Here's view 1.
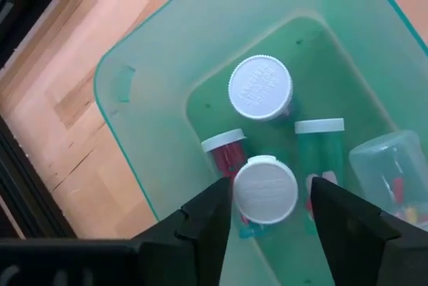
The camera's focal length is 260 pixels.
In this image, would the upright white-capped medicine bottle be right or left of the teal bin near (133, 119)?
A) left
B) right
B)
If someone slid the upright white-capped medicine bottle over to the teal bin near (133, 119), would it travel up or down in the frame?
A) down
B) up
B)
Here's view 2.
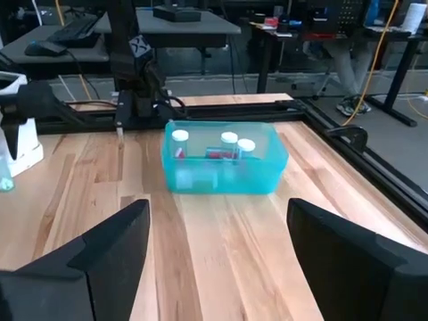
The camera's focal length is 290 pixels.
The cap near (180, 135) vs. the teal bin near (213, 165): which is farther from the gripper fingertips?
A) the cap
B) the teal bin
A)
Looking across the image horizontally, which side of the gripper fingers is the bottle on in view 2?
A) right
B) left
A)
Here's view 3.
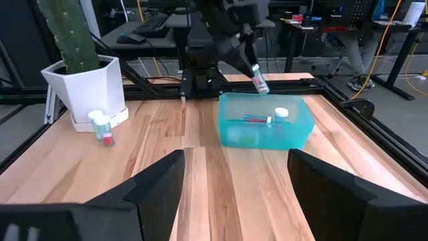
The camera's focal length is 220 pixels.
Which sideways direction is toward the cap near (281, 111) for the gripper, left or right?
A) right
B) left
A)
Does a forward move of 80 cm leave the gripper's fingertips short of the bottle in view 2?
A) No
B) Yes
A)
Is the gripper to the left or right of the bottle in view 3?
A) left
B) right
A)
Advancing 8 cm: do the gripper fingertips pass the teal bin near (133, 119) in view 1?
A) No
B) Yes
A)
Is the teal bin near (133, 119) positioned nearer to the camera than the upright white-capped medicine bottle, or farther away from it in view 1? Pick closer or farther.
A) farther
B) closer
A)
